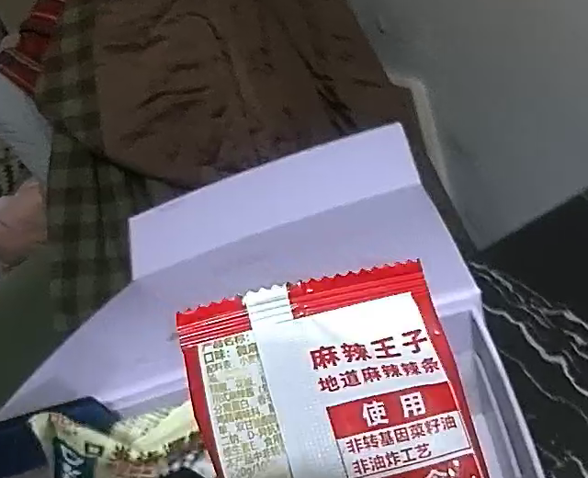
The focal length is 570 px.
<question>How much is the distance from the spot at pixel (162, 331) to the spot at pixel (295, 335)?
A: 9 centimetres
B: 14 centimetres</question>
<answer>B</answer>
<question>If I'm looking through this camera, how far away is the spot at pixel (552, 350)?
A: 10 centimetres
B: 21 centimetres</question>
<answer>B</answer>
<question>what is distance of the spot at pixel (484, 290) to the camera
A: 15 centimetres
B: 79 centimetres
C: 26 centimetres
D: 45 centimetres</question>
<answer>C</answer>
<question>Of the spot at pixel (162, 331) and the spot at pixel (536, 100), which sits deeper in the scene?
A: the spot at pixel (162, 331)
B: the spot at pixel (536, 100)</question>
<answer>B</answer>
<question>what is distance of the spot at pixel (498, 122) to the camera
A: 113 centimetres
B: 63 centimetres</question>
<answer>B</answer>
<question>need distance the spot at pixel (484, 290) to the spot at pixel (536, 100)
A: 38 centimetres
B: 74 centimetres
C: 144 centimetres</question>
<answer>A</answer>
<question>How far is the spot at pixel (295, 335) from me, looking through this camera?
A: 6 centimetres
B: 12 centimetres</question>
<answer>B</answer>
